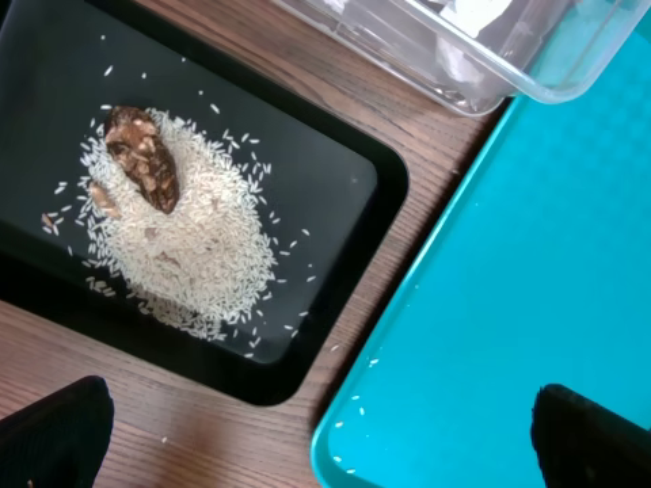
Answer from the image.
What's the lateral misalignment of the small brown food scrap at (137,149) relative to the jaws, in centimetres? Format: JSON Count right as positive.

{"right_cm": -10.9}

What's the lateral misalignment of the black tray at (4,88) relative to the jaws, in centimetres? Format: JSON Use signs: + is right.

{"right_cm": -19.3}

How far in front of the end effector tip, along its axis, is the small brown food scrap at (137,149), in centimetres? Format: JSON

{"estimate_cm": 18.6}

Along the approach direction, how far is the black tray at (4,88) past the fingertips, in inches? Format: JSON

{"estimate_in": 8.1}

